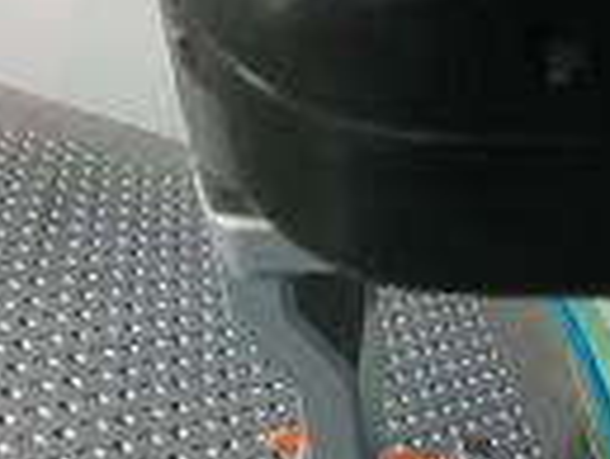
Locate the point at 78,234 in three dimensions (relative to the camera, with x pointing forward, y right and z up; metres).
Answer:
(0.690, -0.103, -0.003)

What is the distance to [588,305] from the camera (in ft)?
2.789

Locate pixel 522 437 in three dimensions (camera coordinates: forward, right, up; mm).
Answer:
(639, 97, -93)

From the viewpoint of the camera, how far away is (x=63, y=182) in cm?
74.7

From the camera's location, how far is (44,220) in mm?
693

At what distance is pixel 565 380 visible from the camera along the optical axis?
72.0 cm

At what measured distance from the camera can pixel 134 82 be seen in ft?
4.339

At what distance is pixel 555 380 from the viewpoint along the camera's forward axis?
71.6 cm

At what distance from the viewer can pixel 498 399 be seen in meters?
0.671

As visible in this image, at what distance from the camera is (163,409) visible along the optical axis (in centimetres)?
55.9

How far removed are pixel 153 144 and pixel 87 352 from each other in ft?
0.918

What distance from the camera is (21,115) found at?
2.684ft

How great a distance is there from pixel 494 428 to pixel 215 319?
0.440 ft

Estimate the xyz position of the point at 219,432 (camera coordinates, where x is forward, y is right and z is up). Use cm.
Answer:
(55.7, -3.3, -7.8)
